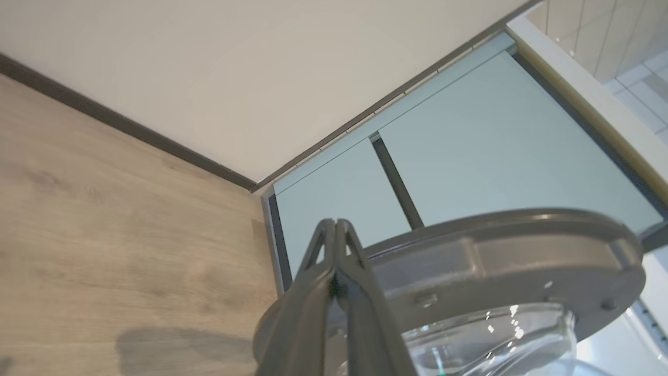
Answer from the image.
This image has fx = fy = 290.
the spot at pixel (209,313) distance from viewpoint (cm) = 66
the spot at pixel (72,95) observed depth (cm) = 65
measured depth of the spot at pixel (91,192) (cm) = 59
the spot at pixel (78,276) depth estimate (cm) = 49
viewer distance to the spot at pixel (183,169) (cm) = 85
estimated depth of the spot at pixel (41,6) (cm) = 52
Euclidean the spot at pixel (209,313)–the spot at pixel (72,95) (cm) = 61
